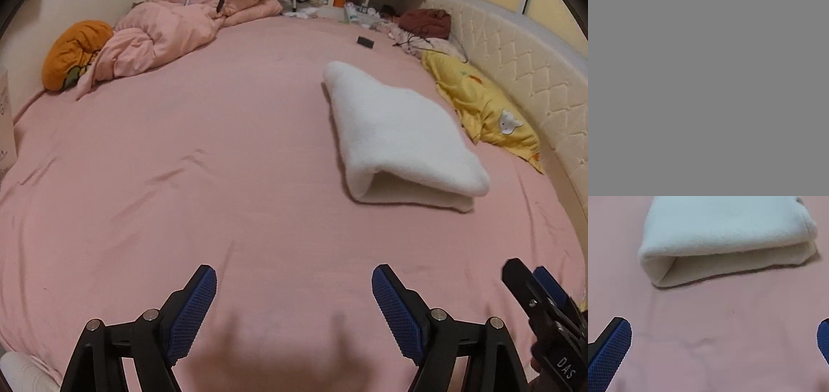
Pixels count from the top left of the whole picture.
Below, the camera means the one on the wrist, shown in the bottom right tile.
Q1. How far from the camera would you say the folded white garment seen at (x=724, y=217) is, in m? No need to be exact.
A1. 0.26 m.

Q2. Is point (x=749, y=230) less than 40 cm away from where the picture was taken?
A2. Yep.

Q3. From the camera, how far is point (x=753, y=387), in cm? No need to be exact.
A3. The depth is 20 cm.

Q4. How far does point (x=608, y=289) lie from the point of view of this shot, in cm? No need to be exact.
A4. Roughly 33 cm from the viewpoint.

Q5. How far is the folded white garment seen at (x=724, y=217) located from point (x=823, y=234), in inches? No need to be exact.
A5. roughly 6 in

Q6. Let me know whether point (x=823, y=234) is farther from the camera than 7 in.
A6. Yep.

